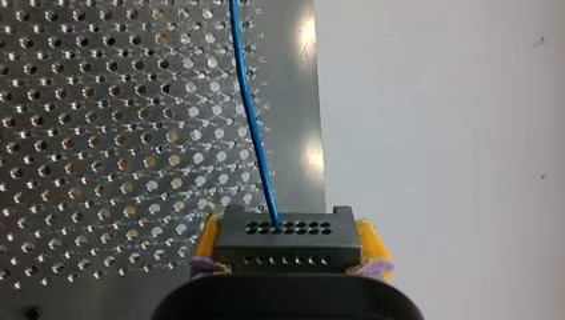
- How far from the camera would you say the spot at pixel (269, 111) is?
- 35.3 centimetres
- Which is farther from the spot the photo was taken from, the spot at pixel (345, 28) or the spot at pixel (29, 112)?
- The spot at pixel (345, 28)
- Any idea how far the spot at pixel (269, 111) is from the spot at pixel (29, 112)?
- 19.0 centimetres
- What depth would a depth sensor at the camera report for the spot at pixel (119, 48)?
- 32.4 centimetres
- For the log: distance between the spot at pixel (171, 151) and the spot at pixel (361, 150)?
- 17.8 centimetres
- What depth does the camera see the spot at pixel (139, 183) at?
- 33.6 centimetres
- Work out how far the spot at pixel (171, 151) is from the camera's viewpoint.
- 33.9 centimetres
